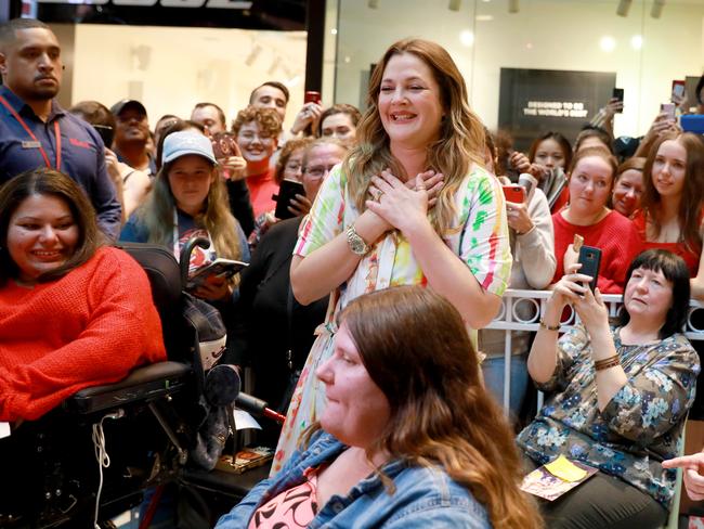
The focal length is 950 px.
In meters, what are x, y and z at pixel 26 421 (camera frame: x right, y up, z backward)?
(-0.93, -0.45, -2.73)

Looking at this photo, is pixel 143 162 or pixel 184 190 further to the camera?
pixel 143 162

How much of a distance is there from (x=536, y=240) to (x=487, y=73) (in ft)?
13.4

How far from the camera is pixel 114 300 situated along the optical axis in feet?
9.78

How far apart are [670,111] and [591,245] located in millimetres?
1551

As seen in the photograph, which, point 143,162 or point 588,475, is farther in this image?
point 143,162

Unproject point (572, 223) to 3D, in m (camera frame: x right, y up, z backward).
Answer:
(0.93, 0.17, -4.05)

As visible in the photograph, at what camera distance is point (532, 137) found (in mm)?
7395

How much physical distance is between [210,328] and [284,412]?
1.31ft

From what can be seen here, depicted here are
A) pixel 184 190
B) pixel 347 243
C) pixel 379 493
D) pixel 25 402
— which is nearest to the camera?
pixel 379 493

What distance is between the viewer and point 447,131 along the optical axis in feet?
7.73

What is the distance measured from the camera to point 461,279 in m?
2.16

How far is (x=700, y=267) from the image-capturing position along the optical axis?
11.5ft

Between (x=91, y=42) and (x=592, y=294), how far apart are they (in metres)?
6.32

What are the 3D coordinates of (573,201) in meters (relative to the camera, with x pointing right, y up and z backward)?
(0.94, 0.27, -4.04)

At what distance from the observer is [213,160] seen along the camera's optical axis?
4.13 meters

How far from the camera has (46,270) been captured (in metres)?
3.05

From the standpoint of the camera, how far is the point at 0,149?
397cm

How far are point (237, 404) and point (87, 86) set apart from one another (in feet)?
19.7

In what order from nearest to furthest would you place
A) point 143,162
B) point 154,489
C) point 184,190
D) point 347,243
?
point 347,243 < point 154,489 < point 184,190 < point 143,162

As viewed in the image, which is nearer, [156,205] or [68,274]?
[68,274]

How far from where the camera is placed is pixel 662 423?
9.78 feet

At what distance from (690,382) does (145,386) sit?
5.65ft
